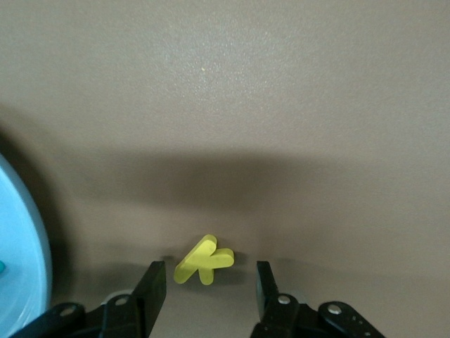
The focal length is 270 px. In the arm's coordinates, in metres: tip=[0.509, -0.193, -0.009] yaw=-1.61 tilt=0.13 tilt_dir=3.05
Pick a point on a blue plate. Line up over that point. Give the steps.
Blue plate: at (25, 276)
Going straight down, the gripper lands at: (210, 275)
Gap right in the image ≈ -0.106 m
Gap up in the image ≈ 0.006 m
Image right, in the arm's axes = (cos(yaw), sin(yaw)) = (cos(-1.61), sin(-1.61)) = (-0.039, -0.999)
Image up, in the arm's axes = (-sin(yaw), cos(yaw)) = (0.999, -0.039)
Move = gap right × image right + gap up × image up = -0.106 × (-0.039, -0.999) + 0.006 × (0.999, -0.039) = (0.010, 0.106) m
Goal = tip + move = (0.509, -0.193) + (0.010, 0.106) = (0.519, -0.087) m
Distance to move = √(0.010² + 0.106²) = 0.106 m
Lined up to begin with (within 0.02 m)? 0.106 ≥ 0.02, so no
